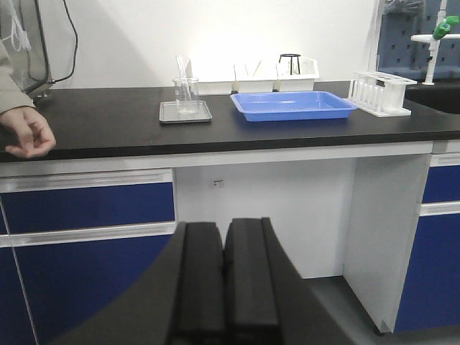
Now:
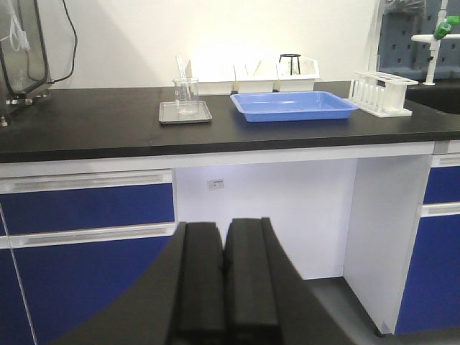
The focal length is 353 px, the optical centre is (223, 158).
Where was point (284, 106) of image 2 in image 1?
[284, 105]
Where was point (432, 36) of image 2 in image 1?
[431, 36]
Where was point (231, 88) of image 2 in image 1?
[231, 87]
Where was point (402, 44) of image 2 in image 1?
[401, 44]
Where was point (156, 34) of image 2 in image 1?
[156, 34]
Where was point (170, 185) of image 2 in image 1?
[171, 184]
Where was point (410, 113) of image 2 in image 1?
[409, 112]
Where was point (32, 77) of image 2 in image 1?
[33, 77]
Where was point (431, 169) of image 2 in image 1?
[430, 168]
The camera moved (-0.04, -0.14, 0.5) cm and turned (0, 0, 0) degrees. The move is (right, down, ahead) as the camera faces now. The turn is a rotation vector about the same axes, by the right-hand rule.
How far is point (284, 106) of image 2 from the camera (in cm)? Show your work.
In image 1: (284, 105)
Lens distortion: small
Corrected for the turn = (284, 105) rotated by (0, 0, 0) degrees = (284, 105)
Shift in y = 105 - 106 = -1 px, too small to triangulate
Depth by eye ≈ 113.8 cm
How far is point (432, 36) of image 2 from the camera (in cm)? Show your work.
In image 1: (431, 36)
Lens distortion: small
Corrected for the turn = (431, 36) rotated by (0, 0, 0) degrees = (431, 36)
Shift in x = 431 - 432 = -1 px, too small to triangulate
Depth by eye ≈ 122.5 cm
